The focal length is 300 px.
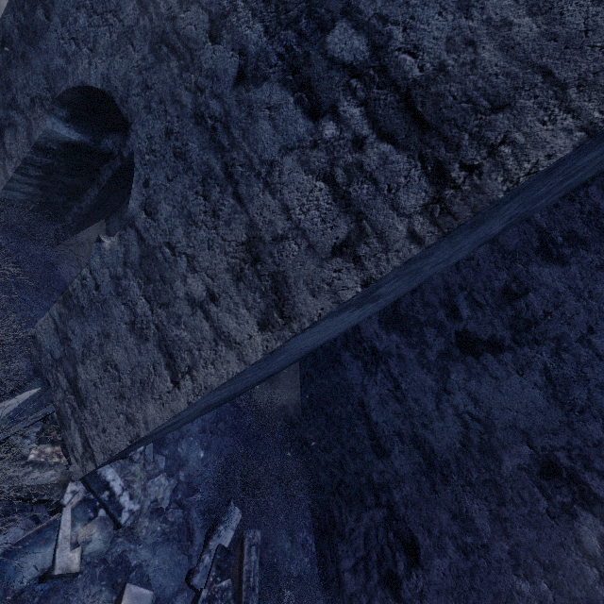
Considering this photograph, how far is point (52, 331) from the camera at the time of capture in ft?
7.39

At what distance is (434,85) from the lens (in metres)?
1.15

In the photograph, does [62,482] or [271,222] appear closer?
[271,222]

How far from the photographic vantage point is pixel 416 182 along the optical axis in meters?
1.18

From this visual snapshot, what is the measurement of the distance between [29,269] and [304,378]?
3.10 meters

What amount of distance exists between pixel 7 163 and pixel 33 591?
9.99 ft

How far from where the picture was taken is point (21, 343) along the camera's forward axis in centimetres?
238

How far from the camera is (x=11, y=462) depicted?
1.94 metres

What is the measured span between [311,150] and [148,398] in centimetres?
168

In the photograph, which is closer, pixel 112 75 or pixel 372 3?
pixel 372 3

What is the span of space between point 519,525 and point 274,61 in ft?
13.4

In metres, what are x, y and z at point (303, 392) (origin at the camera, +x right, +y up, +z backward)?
(0.02, -1.23, -4.11)

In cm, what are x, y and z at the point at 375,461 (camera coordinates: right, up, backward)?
(90, -196, -372)

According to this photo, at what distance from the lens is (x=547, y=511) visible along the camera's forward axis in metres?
2.73

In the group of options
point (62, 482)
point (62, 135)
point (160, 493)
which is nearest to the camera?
point (62, 482)

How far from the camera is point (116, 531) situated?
2.32m

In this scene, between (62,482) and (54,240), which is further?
(54,240)

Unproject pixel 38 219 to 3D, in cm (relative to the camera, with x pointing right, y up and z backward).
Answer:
(-247, 77, -283)

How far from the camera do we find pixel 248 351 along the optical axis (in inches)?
60.4

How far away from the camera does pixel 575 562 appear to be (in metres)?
2.49

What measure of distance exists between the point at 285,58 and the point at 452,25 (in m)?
0.70

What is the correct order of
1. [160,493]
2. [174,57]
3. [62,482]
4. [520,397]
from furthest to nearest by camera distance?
1. [520,397]
2. [160,493]
3. [62,482]
4. [174,57]

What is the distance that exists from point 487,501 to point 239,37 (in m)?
4.23
